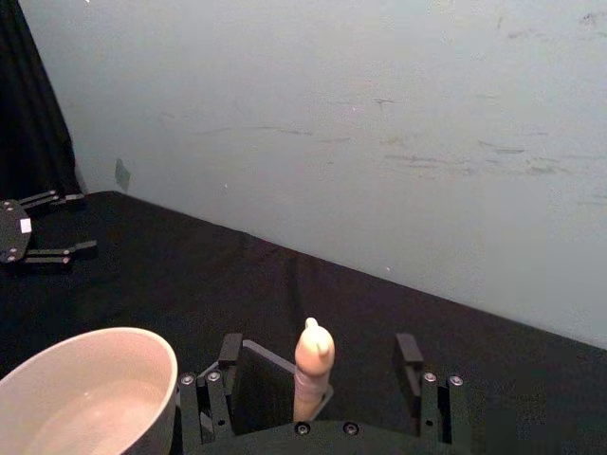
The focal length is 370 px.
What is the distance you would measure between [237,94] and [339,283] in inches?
11.51

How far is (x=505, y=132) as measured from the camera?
0.34 m

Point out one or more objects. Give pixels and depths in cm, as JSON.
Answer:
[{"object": "handle", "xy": [313, 364], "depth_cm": 15.7}]

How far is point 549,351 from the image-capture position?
34.8 centimetres

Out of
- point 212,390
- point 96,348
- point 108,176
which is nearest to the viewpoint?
point 212,390

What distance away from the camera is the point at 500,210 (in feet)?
1.20

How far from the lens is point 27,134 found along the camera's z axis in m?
0.83

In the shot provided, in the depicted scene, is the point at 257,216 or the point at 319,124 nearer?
the point at 319,124

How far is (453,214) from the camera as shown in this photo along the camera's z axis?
1.300 feet

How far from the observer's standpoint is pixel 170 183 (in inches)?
27.64

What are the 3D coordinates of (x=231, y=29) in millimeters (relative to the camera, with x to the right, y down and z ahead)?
(-89, -255, 477)

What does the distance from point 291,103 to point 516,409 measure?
39.2 cm

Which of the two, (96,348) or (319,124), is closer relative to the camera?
(96,348)

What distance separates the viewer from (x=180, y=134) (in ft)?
2.05

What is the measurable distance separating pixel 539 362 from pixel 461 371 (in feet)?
0.24

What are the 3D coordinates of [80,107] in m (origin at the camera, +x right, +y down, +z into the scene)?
(-0.478, -0.260, 0.800)

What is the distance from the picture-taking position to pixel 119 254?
577 millimetres

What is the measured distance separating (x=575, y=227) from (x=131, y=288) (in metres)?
0.50
